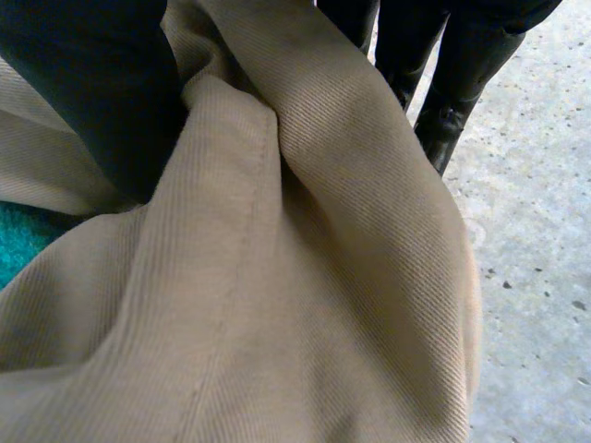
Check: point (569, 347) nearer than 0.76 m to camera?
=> yes
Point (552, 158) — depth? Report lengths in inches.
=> about 18 in
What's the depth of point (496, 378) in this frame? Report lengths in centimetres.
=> about 42 cm
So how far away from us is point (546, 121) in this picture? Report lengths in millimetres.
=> about 473 mm
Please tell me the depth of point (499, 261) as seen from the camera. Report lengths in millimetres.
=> about 449 mm
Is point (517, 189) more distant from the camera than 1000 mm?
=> no
